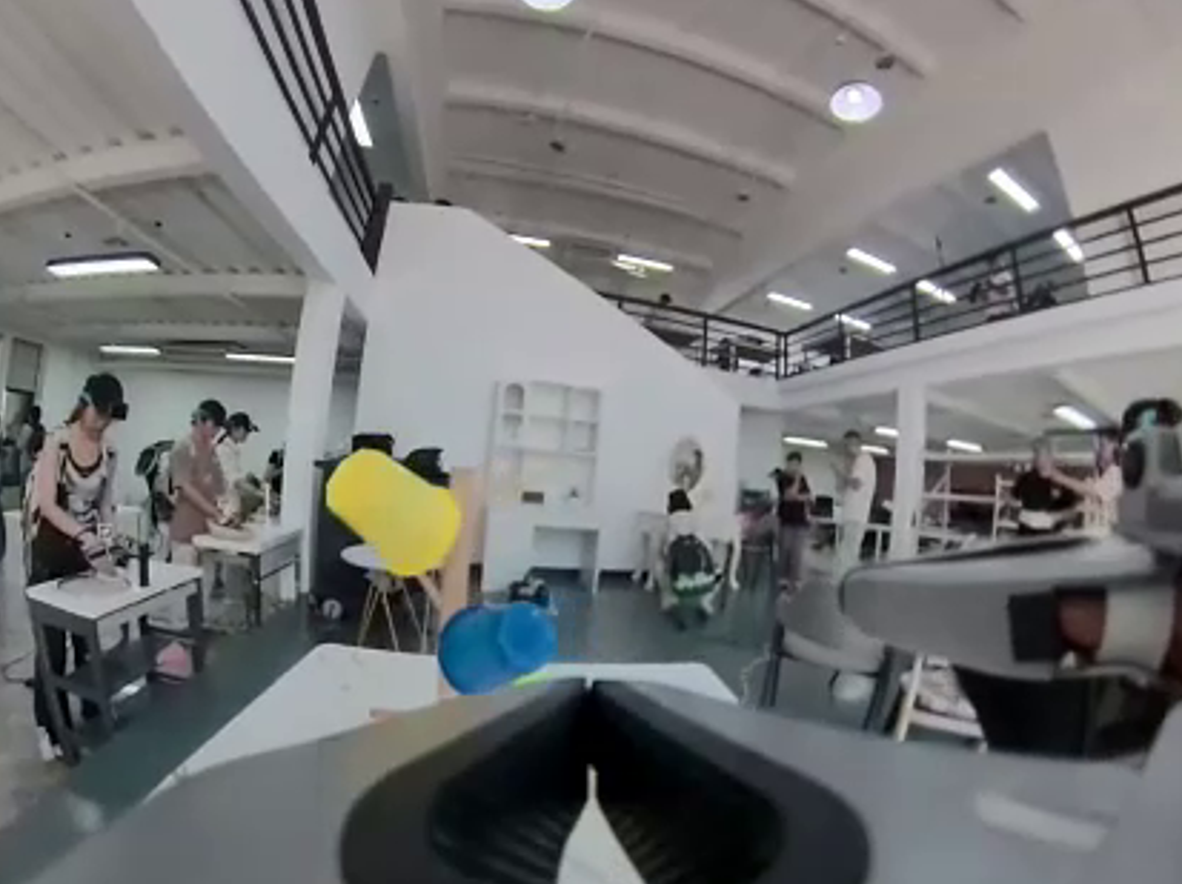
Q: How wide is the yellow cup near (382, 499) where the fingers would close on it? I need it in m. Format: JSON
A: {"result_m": 0.05}
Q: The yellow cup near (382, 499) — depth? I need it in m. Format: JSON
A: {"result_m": 0.26}
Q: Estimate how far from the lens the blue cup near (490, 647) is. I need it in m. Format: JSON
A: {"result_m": 0.28}
